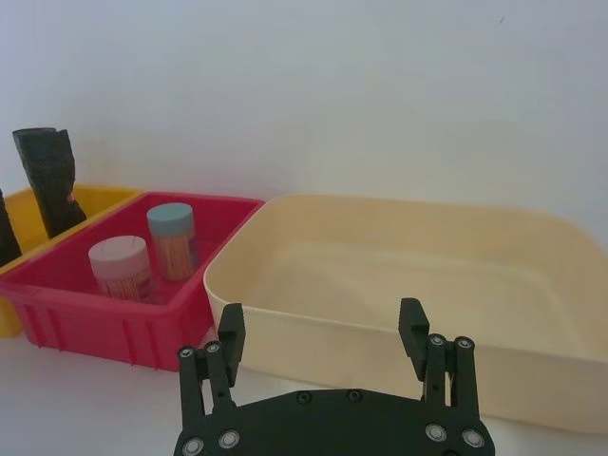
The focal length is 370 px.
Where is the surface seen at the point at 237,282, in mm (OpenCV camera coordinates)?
(-71, 57, 391)

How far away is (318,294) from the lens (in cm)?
42.3

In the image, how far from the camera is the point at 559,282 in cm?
41.0

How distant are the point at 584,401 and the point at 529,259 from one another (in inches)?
8.76

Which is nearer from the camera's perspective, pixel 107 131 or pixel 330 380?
pixel 330 380

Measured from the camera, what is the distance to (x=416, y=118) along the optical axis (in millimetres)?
441

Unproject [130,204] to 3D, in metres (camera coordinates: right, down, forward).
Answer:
(-0.231, -0.031, 0.491)

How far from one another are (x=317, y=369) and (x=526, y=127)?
1.133 ft

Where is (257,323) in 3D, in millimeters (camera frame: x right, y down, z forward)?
(-36, 72, 283)

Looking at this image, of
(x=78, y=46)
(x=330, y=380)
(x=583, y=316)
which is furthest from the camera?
(x=78, y=46)

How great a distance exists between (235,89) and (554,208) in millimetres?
422

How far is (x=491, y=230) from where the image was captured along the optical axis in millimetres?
454

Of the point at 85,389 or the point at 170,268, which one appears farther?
the point at 170,268

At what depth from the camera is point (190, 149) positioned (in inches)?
21.53

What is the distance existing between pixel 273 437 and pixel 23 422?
295 millimetres

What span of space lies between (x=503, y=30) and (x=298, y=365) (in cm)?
38.2

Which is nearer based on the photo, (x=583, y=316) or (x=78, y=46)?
(x=583, y=316)

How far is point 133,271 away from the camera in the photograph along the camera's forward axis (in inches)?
13.74

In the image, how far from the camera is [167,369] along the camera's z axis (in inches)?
12.96

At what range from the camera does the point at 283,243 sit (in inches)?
19.57

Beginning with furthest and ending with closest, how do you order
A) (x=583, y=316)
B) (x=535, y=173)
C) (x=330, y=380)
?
(x=535, y=173), (x=583, y=316), (x=330, y=380)

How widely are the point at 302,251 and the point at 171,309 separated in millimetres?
227

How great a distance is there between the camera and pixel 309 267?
0.467 meters
